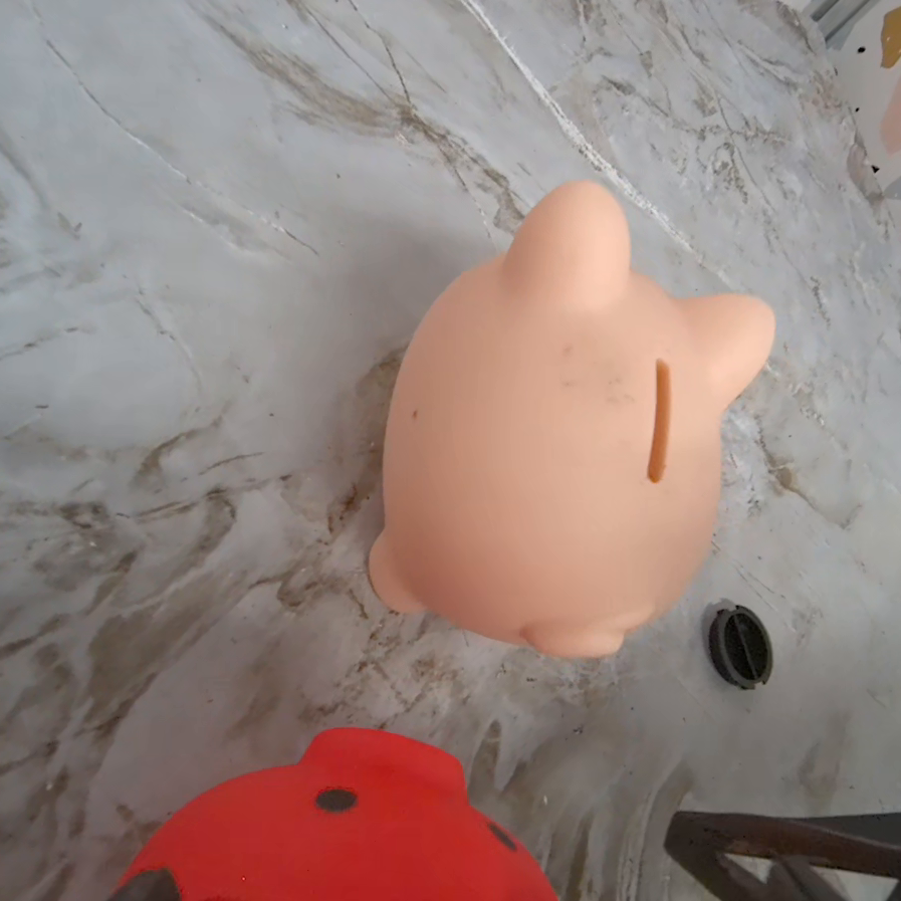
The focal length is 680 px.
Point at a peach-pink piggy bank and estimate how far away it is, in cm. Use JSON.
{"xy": [571, 381], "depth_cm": 16.4}
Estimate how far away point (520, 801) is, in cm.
23.2
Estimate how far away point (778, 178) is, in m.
0.47
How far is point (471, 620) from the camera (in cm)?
19.5
